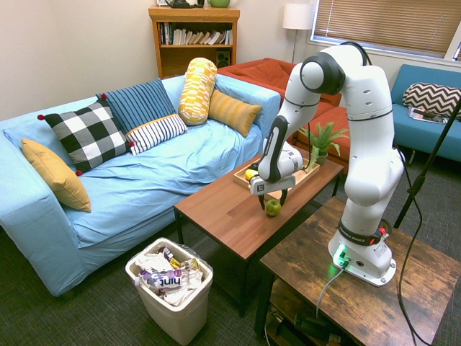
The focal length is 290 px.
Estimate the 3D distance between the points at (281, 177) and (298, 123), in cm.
20.3
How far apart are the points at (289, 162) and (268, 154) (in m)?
0.088
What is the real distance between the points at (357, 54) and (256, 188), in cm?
61.6
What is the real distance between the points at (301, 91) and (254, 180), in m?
0.433
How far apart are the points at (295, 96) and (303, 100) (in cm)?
2.7
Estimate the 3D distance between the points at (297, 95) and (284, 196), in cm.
51.3
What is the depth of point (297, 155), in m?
1.057
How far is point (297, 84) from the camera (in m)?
0.868
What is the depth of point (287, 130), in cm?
92.3
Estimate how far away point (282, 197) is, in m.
1.265
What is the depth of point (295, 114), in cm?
90.9
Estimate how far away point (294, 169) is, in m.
1.054
